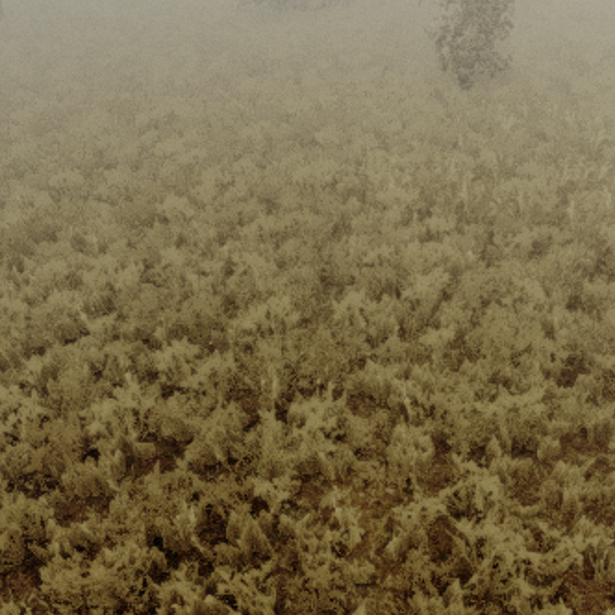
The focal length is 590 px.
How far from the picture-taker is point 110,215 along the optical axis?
9663 millimetres

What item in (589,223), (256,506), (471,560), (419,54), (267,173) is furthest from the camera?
(419,54)

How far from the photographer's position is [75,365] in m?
6.77

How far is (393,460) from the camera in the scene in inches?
210

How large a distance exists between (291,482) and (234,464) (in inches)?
29.4

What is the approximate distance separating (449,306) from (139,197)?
210 inches

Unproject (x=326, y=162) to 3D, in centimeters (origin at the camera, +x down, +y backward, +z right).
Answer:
(-261, -1044, 34)

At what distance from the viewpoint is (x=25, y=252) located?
9265mm

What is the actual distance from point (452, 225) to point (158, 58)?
48.4 ft

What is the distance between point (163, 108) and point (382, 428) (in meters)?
10.8

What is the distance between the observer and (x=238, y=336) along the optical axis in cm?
705

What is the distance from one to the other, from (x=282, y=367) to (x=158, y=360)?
1.40 meters

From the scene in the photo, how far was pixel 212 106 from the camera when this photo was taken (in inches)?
547

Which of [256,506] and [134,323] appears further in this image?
[134,323]

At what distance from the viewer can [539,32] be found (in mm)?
17898

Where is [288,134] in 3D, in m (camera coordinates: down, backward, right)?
(-3.58, -12.03, -0.40)

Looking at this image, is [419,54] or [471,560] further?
[419,54]

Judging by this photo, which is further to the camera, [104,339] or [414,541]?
[104,339]

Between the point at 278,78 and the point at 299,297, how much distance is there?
35.7 feet

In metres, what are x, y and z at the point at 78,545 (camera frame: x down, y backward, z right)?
(2.04, -5.22, -1.98)

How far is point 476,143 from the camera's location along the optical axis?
10.8m

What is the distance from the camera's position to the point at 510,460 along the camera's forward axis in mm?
5166

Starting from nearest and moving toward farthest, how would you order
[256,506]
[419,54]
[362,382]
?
[256,506] < [362,382] < [419,54]
